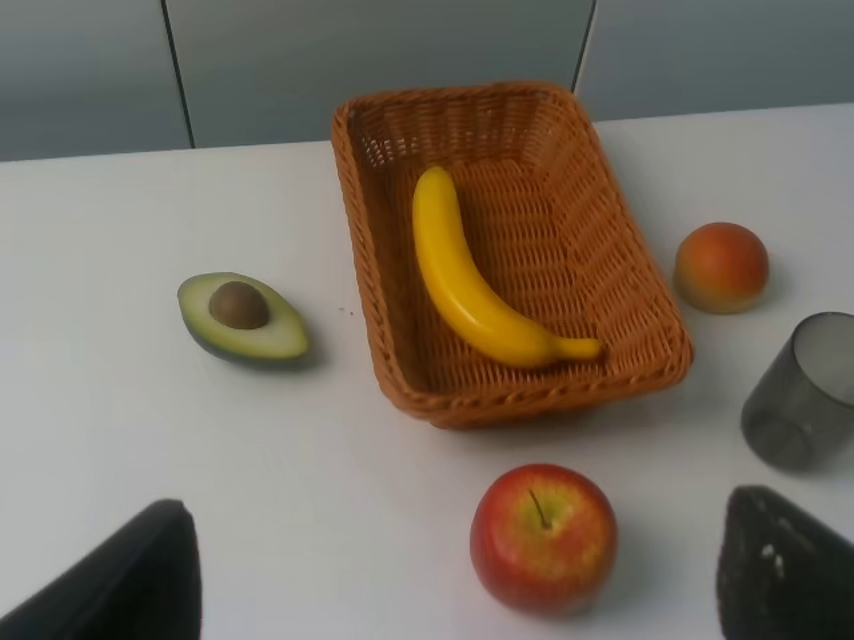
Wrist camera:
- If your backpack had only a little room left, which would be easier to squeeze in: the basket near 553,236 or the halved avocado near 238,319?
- the halved avocado
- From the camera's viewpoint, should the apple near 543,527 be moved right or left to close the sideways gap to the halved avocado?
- left
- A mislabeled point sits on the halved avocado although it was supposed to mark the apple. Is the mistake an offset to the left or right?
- left
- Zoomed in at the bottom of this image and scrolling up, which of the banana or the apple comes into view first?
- the apple
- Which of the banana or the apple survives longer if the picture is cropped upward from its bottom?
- the banana
